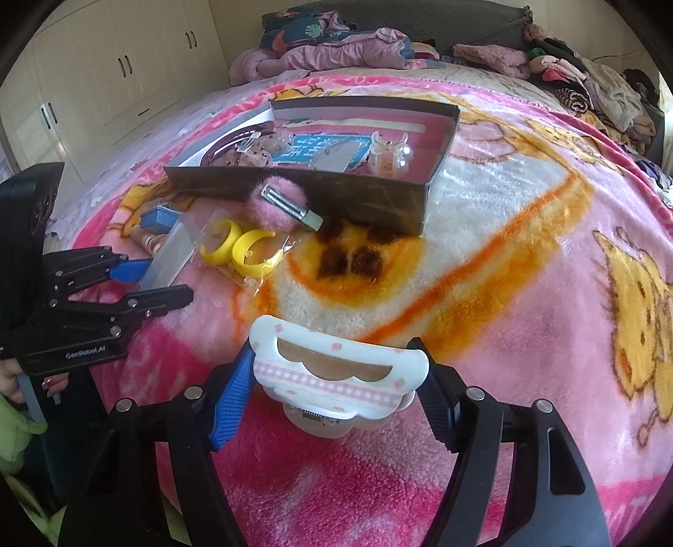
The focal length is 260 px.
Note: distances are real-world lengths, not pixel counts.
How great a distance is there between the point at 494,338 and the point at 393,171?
0.147 m

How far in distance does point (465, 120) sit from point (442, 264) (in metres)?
0.319

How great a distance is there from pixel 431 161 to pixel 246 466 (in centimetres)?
27.7

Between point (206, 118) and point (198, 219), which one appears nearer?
point (198, 219)

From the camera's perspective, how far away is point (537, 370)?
0.095 meters

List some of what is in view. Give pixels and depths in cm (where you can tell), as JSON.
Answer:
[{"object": "open box", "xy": [303, 185], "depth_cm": 17.1}, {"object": "pink fluffy clip", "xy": [272, 209], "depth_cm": 16.1}, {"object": "blue printed card", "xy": [311, 151]}]

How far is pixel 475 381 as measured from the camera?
104 mm

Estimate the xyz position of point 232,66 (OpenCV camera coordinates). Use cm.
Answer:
(-67.5, -140.2, 119.3)

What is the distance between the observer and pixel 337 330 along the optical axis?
0.452ft

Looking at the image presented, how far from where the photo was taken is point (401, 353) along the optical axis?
0.296ft

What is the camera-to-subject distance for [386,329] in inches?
5.18

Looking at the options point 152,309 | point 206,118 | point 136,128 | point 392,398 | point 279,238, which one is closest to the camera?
point 392,398

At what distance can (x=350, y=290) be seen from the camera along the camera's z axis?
0.151 metres

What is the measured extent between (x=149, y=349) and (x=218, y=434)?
0.131 m

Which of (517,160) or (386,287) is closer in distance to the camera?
(386,287)

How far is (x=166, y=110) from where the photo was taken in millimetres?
1649

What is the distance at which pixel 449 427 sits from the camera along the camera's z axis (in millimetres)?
64

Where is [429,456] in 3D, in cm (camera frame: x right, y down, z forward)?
(4.2, 7.9, 8.8)
